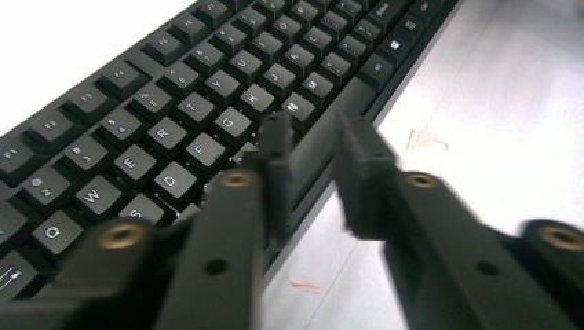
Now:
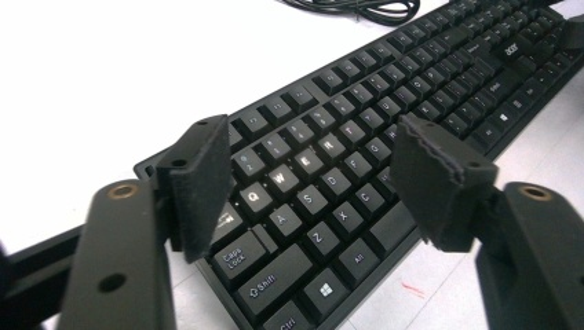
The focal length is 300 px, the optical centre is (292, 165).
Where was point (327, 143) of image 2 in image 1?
[161, 131]
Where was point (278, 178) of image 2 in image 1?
[91, 196]
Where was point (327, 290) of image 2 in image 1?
out of view
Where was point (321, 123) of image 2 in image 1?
[152, 105]
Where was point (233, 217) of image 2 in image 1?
[21, 271]
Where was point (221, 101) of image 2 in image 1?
[28, 104]
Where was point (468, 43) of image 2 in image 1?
out of view
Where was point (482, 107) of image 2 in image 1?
[368, 38]
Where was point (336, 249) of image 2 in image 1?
hidden
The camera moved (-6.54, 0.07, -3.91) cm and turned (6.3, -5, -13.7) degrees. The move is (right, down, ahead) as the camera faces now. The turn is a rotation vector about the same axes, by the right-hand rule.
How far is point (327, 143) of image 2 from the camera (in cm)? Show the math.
Match in image 1: (161, 131)
Lens distortion: small
With the camera's turn undone = (161, 131) rotated by (-6.3, 5, 13.7) degrees = (199, 139)
Shift in x = 199 − 327 = -128 px
Pixels from centre = 199 − 292 = -93 px
Depth = (focal length × move right − pixels from centre × move ahead) / shift = (300 × (-6.54) − (-93) × (-3.91)) / (-128) = (-1962 − 363.63) / (-128) = -2325.63 / (-128) = 18.2 cm
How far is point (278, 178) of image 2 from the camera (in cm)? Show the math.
Match in image 1: (91, 196)
Lens distortion: small
With the camera's turn undone = (91, 196) rotated by (-6.3, 5, 13.7) degrees = (120, 183)
Shift in x = 120 − 278 = -158 px
Pixels from centre = 120 − 292 = -172 px
Depth = (focal length × move right − pixels from centre × move ahead) / shift = (300 × (-6.54) − (-172) × (-3.91)) / (-158) = (-1962 − 672.52) / (-158) = -2634.52 / (-158) = 16.7 cm
